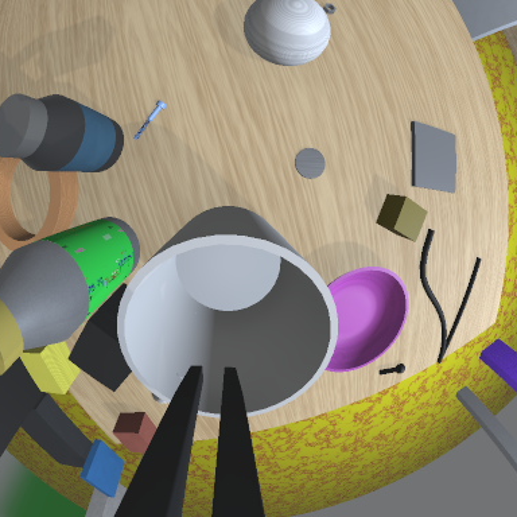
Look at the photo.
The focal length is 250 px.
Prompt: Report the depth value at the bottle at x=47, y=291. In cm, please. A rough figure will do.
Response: Roughly 8 cm from the viewpoint.

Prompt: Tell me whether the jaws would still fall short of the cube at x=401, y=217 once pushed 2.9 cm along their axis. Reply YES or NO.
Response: YES.

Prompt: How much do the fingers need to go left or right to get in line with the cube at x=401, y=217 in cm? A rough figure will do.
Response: 13 cm right, more or less.

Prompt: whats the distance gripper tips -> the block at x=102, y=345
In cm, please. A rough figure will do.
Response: Close to 8 cm.

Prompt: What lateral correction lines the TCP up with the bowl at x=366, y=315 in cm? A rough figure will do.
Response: 13 cm right.

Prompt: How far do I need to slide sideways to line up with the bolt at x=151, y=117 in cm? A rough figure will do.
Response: It comes to 5 cm left.

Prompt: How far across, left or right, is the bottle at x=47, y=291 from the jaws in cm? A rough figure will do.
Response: For the bottle at x=47, y=291: 7 cm left.

